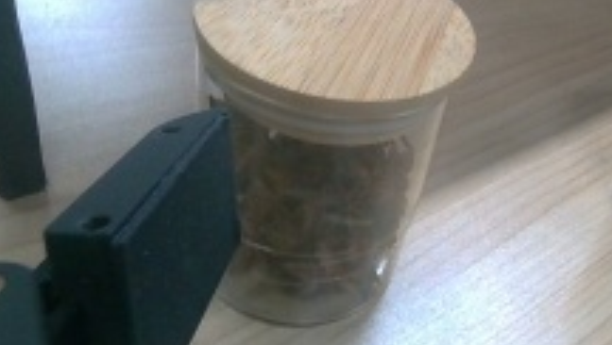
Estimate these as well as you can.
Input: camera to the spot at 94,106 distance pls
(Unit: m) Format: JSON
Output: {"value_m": 0.244}
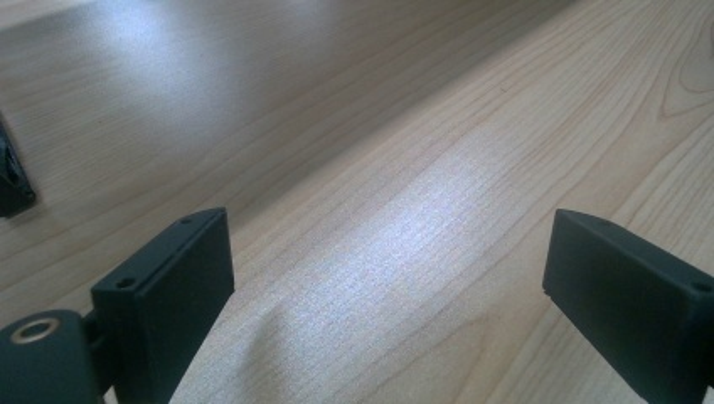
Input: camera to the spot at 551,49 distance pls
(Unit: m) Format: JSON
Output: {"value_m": 0.205}
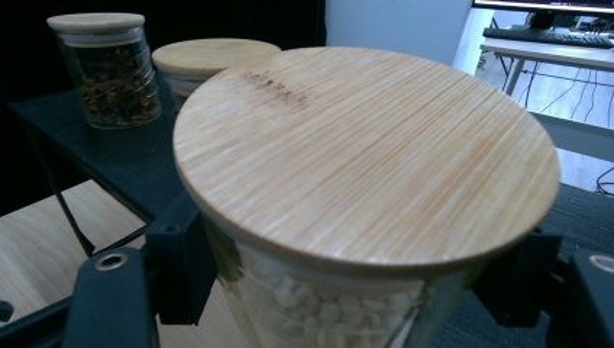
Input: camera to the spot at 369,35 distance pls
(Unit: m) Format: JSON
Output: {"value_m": 1.644}
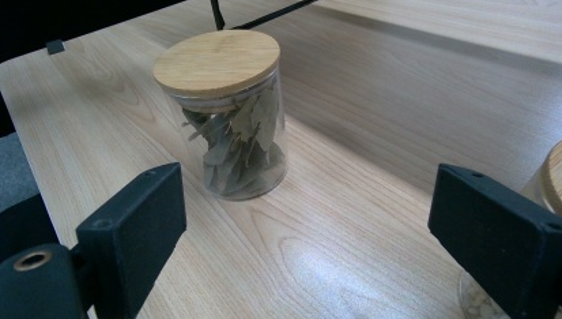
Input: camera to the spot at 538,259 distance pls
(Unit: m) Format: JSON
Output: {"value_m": 0.060}
